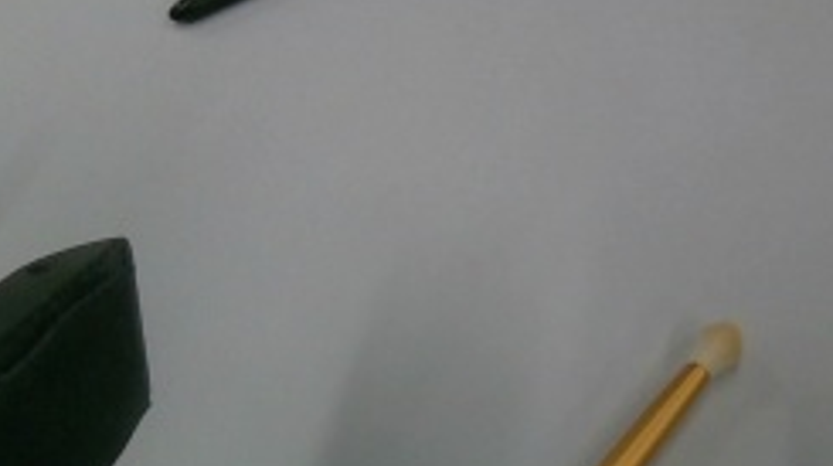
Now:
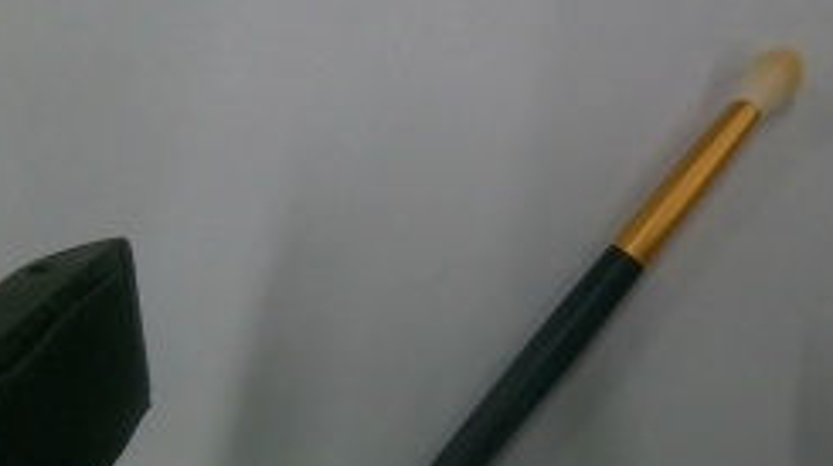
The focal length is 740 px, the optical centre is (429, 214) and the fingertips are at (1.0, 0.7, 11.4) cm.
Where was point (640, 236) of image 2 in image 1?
out of view
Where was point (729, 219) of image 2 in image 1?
[690, 465]
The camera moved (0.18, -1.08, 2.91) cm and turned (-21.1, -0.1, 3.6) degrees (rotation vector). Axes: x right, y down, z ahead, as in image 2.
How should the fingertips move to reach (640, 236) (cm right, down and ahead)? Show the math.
Same point in image 1: out of view, so can't triangulate
Depth by eye: about 12.9 cm
Right of the camera = (x - centre x) * depth / focal length = (640 - 429) * 12.9 / 740 = 3.7 cm
Down from the camera = (y - centre y) * depth / focal length = (236 - 214) * 12.9 / 740 = 0.4 cm
From the fingertips = (right, down, depth) - fingertips = (3.7, 0.4, 12.9) - (1.0, 0.7, 11.4) = (2.7, -0.3, 1.5) cm
Would the fingertips close on that exact spot? no
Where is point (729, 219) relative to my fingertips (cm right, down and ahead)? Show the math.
Same point in image 1: (690, 465)
Lens distortion: small
Without the rotation = (690, 465) rotated by (21.1, 0.1, -3.6) degrees = (685, 168)
Disparity in y = 168 - 219 = -51 px
Pixels from centre = 168 - 214 = -46 px
Depth = (focal length * move down - pixels from centre * move ahead) / disparity = (740 * (-1.08) - (-46) * 2.91) / (-51) = (-799.2 - (-133.86)) / (-51) = -665.34 / (-51) = 13.0 cm
Right of the camera = (x - centre x) * depth / focal length = (729 - 429) * 13.0 / 740 = 5.3 cm
Down from the camera = (y - centre y) * depth / focal length = (219 - 214) * 13.0 / 740 = 0.1 cm
From the fingertips = (right, down, depth) - fingertips = (5.3, 0.1, 13.0) - (1.0, 0.7, 11.4) = (4.3, -0.6, 1.6) cm
Would the fingertips close on that exact spot? no
